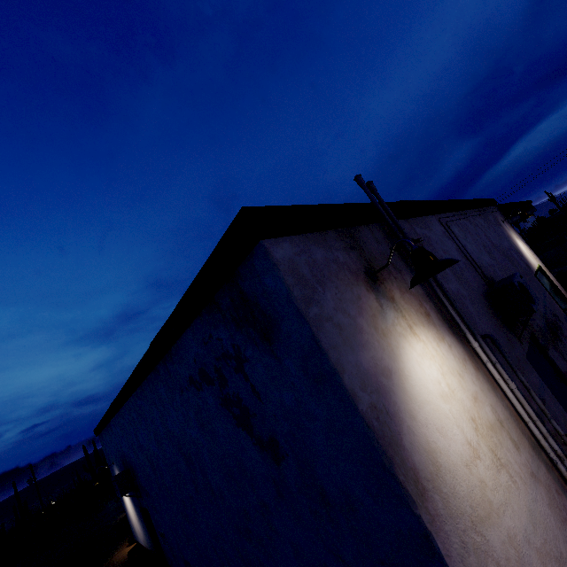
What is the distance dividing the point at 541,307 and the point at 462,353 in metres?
4.80

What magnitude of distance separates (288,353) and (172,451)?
4152 millimetres

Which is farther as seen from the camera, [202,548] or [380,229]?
[202,548]

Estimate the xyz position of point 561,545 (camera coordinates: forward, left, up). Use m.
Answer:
(2.43, -2.38, -2.25)

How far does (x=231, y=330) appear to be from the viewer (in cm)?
281

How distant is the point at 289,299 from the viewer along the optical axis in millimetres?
2148

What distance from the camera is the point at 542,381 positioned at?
161 inches

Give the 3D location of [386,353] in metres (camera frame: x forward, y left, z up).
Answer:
(2.40, -0.87, -0.60)

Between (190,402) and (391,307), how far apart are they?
297 cm

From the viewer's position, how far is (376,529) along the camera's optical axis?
2041mm

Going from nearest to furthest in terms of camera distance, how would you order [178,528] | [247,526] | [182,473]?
[247,526]
[182,473]
[178,528]

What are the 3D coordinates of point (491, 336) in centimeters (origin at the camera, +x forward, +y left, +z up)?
(358, -262, -66)

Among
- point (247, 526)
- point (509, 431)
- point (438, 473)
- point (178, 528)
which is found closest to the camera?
point (438, 473)

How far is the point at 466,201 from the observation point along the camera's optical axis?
6969 mm

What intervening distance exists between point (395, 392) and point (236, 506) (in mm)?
2869

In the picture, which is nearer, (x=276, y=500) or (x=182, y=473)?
(x=276, y=500)

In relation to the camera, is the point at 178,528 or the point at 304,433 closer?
the point at 304,433

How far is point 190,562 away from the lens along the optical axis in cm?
580

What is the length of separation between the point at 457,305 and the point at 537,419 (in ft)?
4.72

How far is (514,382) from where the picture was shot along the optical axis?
354 cm

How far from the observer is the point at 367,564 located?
2184 millimetres

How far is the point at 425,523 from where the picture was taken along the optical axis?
1.78 meters

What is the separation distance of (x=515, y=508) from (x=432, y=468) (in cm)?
103
